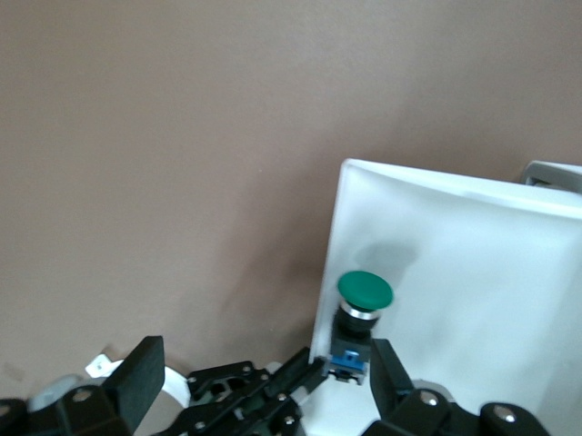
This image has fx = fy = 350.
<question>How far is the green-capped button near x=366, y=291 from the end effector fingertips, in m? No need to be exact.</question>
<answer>Approx. 0.08 m</answer>
